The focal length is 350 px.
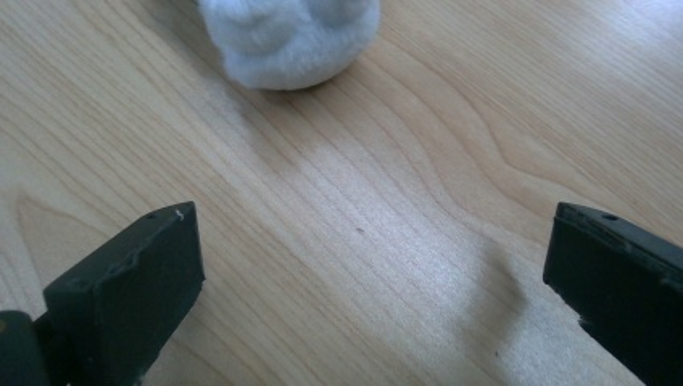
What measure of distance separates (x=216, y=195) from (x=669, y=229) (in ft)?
0.49

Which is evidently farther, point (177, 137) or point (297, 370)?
point (177, 137)

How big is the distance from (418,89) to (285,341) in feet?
0.32

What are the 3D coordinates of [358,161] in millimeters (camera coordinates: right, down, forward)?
(6, -11, 120)

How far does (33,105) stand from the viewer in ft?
0.41

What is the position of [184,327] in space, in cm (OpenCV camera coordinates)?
(-4.5, 3.8, 9.9)

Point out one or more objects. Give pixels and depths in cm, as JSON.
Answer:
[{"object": "toy", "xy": [290, 36], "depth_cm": 9.5}]

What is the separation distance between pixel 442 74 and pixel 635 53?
0.269 feet

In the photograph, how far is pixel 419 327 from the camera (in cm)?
10.1

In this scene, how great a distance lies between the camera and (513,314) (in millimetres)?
103

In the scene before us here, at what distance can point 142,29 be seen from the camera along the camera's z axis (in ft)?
0.46

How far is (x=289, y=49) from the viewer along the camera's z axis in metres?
0.10

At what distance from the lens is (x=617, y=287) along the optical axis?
6.6cm

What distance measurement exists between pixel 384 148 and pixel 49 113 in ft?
0.39

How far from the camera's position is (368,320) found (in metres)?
0.10

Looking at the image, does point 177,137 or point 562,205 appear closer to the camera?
point 562,205

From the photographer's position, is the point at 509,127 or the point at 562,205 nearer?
the point at 562,205

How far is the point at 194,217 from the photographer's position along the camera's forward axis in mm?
81
